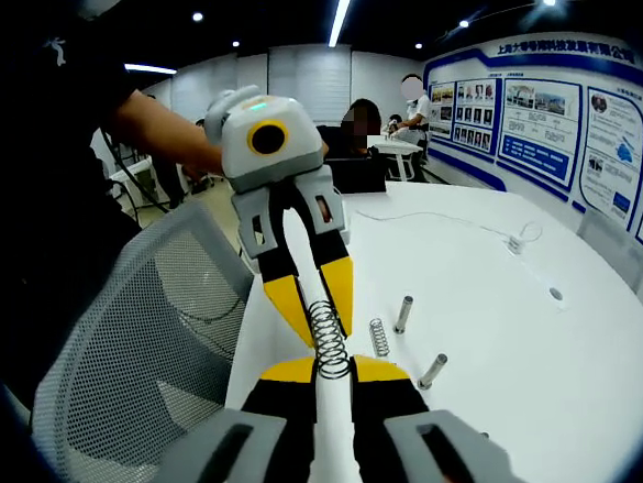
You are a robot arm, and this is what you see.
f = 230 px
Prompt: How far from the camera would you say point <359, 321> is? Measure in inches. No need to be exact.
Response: 12 in

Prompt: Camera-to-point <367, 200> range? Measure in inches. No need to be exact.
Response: 27 in

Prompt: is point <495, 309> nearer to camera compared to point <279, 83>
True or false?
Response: true

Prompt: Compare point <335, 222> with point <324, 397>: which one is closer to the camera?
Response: point <335, 222>

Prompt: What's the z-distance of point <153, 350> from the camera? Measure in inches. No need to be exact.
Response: 8 in

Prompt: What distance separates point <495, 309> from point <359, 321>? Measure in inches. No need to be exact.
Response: 9 in

